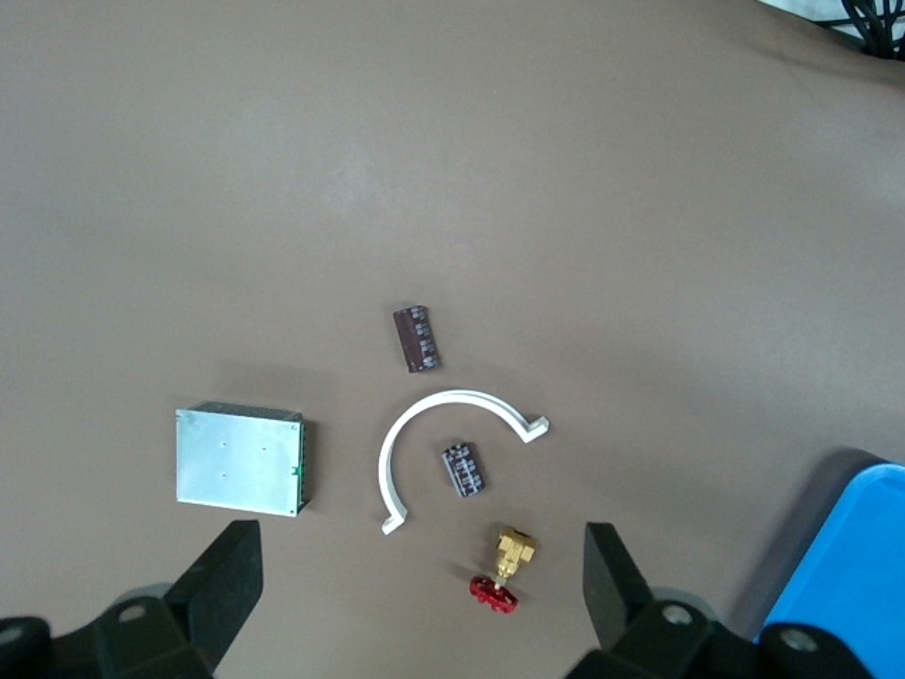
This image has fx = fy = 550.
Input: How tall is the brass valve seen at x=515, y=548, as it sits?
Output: 1.1 in.
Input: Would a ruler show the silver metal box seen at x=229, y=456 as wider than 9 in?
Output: No.
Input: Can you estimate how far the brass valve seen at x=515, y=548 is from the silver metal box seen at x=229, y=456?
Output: 11.8 in.
